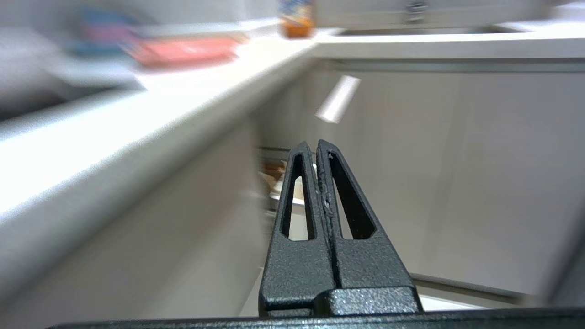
**what is distance of point (528,39) to the camera
Measure in inches.**
23.6

**If you measured from the camera, how much farther would point (493,100) be than point (157,311) (inches)?**
14.4

**whether point (272,72) is farther from the viewer than point (491,93)
(Y/N)**
N

**What is the distance between the camera and point (411,48) (inches)?**
26.5

**What's the range from the camera to point (570,44) (inches)?**
23.0

